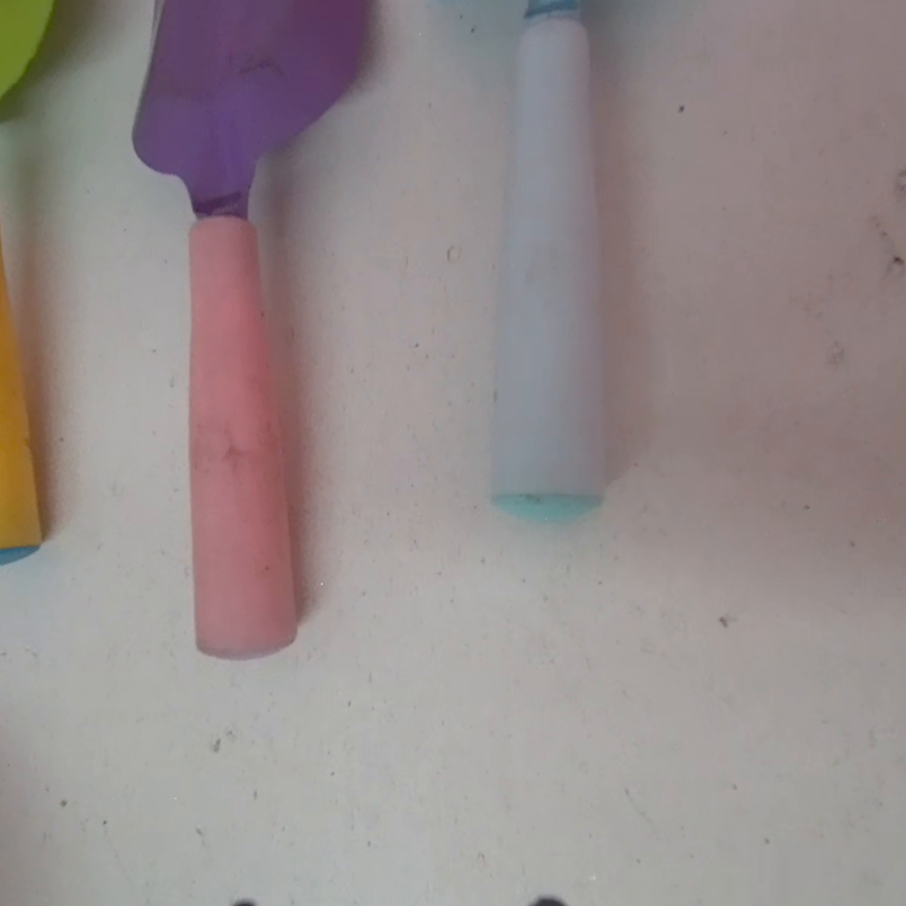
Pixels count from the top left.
Sweeping a vertical line from the image's left edge toward its right, would it reach the yellow-green shovel before the pink handle?
Answer: yes
Which side of the pink handle is the midpoint between the yellow-green shovel and the pink handle, right or left?
Answer: left
